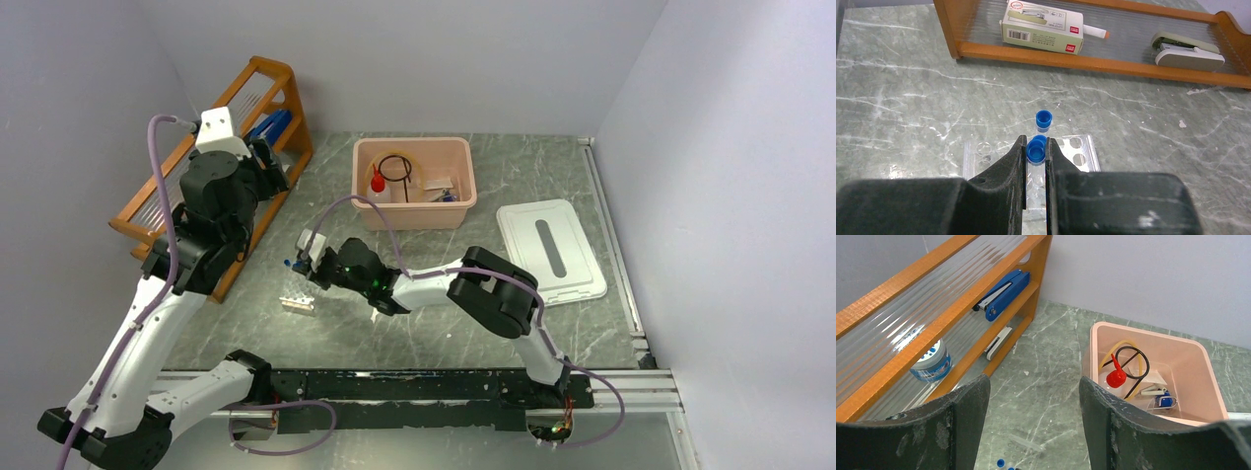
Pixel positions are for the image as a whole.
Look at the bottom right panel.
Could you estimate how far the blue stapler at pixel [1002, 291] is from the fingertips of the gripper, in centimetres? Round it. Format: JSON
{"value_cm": 32}
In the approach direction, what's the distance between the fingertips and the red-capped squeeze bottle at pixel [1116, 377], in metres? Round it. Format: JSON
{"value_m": 0.15}
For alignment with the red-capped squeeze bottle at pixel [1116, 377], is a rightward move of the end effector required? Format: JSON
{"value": true}
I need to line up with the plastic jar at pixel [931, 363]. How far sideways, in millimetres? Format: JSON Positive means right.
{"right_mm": -157}
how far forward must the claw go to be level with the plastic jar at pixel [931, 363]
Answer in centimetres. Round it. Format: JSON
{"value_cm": 10}
